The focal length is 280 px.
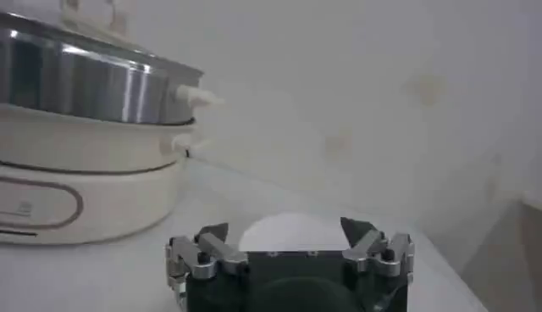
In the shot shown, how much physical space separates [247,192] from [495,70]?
61.4cm

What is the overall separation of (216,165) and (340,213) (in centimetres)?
34.0

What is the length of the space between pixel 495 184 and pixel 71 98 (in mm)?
821

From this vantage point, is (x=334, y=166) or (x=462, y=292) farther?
(x=334, y=166)

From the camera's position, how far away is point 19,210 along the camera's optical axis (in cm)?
27.5

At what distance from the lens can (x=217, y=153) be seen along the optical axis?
74.0 cm

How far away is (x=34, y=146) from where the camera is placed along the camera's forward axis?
0.868 ft

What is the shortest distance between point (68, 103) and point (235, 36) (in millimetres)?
500

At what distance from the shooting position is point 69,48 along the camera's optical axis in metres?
0.253

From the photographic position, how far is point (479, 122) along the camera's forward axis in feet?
2.095

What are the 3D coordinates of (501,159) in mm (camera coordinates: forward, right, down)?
(642, 527, -4)

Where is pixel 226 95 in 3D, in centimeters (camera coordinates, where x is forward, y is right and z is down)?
(71.1, -12.1, -16.7)

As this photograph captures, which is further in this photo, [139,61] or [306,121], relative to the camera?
[306,121]

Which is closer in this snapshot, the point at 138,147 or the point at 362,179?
the point at 138,147

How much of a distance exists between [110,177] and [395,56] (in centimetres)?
62.8

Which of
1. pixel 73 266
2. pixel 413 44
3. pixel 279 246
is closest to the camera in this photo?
pixel 73 266

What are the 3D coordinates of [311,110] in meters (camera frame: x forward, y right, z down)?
(0.692, 0.091, -0.125)

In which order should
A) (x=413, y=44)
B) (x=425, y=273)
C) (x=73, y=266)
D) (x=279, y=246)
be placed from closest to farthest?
(x=73, y=266) → (x=279, y=246) → (x=425, y=273) → (x=413, y=44)

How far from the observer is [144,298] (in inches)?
10.90

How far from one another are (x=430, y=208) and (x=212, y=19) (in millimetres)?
709

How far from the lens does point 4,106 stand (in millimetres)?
244

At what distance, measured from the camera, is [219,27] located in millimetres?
685

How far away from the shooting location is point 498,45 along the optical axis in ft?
1.990
